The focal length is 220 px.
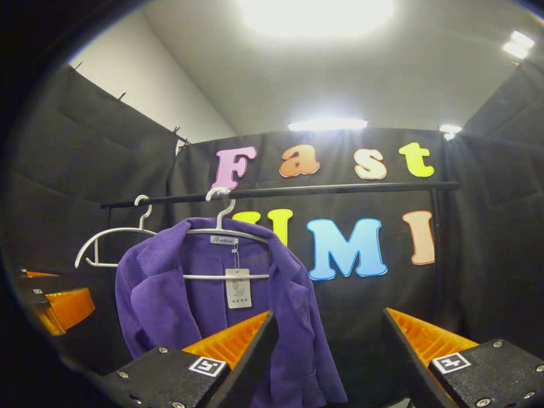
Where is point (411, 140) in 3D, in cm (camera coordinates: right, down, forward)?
(80.1, -45.8, 104.7)

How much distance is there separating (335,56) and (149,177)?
2.08 meters

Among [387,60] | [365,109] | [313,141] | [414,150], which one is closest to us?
[414,150]

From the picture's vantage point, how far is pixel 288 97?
248.0 cm

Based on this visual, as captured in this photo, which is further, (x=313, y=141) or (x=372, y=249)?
(x=313, y=141)

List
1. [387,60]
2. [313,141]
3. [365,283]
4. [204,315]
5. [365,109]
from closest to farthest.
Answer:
[204,315], [365,283], [313,141], [387,60], [365,109]

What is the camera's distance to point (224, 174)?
51.51 inches

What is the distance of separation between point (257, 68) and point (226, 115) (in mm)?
1095

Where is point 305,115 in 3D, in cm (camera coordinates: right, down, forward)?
(40.4, -142.6, 280.6)

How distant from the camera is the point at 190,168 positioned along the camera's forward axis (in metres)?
1.40

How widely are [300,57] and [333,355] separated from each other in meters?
2.67

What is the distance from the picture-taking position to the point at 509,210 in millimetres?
430

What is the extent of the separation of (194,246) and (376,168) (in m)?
1.01

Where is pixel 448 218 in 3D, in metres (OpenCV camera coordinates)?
(0.844, 0.069, 0.788)

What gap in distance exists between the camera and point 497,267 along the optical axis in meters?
0.44

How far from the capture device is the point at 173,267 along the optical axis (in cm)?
32.4

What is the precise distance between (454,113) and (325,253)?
3.03 metres

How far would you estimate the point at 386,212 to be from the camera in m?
0.90

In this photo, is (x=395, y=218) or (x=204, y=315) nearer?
(x=204, y=315)

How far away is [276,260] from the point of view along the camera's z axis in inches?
15.81

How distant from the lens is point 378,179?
100.8cm

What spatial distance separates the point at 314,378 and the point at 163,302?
0.42 m
